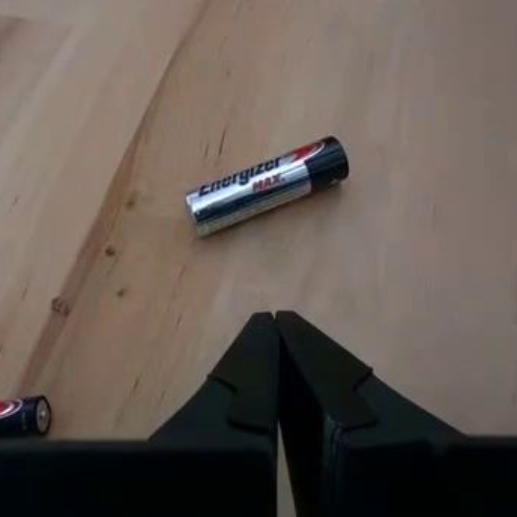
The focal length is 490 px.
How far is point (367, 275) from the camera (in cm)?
13.9
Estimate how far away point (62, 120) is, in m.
0.177
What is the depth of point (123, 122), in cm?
17.4
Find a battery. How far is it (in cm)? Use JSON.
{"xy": [311, 169], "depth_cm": 14.4}
